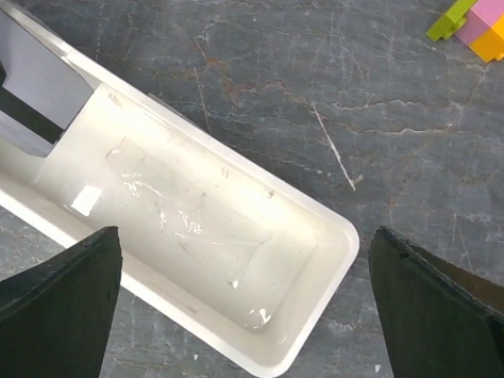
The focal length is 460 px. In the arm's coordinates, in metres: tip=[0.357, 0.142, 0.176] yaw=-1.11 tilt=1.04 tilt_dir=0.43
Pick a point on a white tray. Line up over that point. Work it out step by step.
White tray: pixel (240, 251)
Spot straight below the gripper: (234, 245)
Offset right in the image: about 0.004 m
Offset up in the image: about -0.004 m
Image right, in the arm's axes = (cos(yaw), sin(yaw)) = (cos(-1.11), sin(-1.11)) = (0.445, -0.896)
Image up, in the arm's axes = (-sin(yaw), cos(yaw)) = (0.896, 0.445)
Move = offset right * image right + offset up * image up = 0.004 * (0.445, -0.896) + (-0.004) * (0.896, 0.445) = (-0.002, -0.005) m
Target = tip + move = (0.357, 0.142) + (-0.002, -0.005) = (0.355, 0.137) m
Distance to move = sqrt((-0.002)^2 + (-0.005)^2) = 0.005 m
Already lined up (within 0.02 m)? 0.005 < 0.02, so yes
